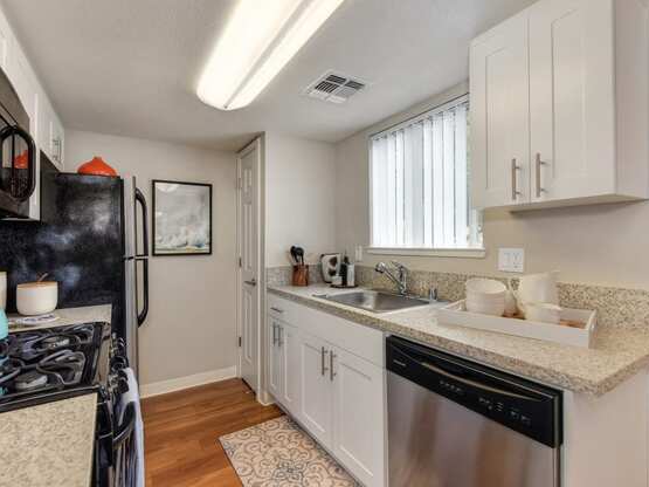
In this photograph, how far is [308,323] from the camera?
80.3 inches

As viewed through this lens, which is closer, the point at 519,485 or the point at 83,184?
the point at 519,485

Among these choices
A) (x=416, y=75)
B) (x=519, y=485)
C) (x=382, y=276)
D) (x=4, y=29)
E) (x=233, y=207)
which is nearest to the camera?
(x=519, y=485)

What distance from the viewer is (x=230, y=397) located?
8.74ft

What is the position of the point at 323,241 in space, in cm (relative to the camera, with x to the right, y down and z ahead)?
(-2, -2, 286)

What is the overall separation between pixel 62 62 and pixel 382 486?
2503 millimetres

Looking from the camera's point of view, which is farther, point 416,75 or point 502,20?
point 416,75

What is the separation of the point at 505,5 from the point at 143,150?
2.59 metres

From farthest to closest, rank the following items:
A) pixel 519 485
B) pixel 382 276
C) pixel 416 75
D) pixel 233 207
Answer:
pixel 233 207 → pixel 382 276 → pixel 416 75 → pixel 519 485

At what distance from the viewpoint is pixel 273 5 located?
1.19 meters

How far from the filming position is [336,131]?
2.63m

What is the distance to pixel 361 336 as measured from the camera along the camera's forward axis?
5.29 feet

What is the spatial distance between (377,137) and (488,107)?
1.12m

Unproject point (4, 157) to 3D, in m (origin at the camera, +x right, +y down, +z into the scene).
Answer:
(-0.99, -0.27, 0.96)

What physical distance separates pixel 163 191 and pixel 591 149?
2749 millimetres

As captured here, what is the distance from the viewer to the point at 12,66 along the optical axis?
125 cm

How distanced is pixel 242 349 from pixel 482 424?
7.61ft

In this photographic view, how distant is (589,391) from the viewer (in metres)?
0.85

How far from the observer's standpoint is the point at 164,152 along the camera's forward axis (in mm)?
2739

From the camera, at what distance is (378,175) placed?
2529mm

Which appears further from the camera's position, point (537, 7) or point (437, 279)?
point (437, 279)

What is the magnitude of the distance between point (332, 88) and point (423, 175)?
2.63ft

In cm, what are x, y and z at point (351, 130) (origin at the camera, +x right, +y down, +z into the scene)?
(21, -89, 261)
